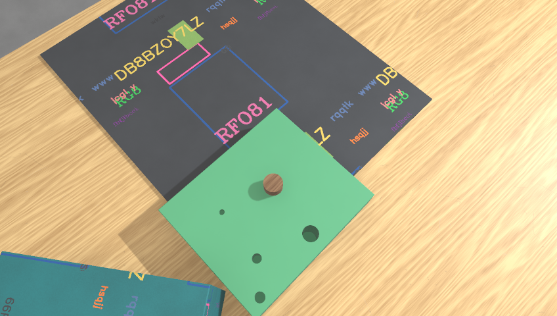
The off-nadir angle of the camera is 23°.
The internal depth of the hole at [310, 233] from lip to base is 27 mm.
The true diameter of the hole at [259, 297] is 9 mm.
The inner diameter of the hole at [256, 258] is 8 mm.
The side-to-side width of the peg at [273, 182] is 17 mm.
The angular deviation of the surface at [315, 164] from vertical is 90°.
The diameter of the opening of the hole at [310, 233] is 14 mm.
